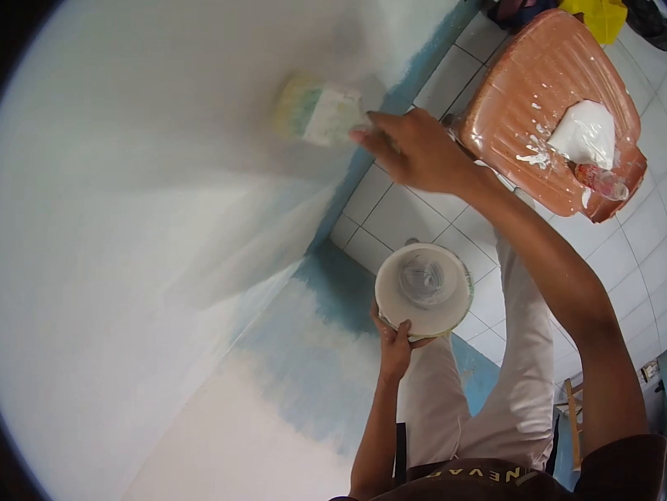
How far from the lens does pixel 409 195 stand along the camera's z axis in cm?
99.7

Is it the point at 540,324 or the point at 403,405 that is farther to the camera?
the point at 403,405

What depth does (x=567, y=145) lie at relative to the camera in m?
0.332

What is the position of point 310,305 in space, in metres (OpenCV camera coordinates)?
(-0.095, 0.217, 1.006)

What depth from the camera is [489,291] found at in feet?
3.264

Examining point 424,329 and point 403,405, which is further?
point 403,405

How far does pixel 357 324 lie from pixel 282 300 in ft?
1.083

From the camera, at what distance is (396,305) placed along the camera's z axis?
508 mm

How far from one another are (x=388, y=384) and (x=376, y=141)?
15.84 inches

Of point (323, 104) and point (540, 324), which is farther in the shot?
point (540, 324)

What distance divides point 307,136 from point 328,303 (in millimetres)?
874

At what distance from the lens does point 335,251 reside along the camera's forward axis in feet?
4.106

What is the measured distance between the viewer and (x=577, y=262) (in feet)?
0.570

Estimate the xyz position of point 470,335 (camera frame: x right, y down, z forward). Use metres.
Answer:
(0.729, 0.459, 1.181)

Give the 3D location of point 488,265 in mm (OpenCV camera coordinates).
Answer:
(652, 59, 940)

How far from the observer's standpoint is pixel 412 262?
56.4cm

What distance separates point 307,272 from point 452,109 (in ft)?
2.812

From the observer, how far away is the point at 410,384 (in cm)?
59.2

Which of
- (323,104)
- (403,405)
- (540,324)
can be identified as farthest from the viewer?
(403,405)

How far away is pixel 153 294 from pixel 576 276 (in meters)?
0.504

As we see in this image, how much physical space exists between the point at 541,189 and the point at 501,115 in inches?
7.29

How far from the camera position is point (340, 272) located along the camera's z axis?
1185 mm

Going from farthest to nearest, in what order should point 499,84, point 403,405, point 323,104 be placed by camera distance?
point 403,405 → point 499,84 → point 323,104
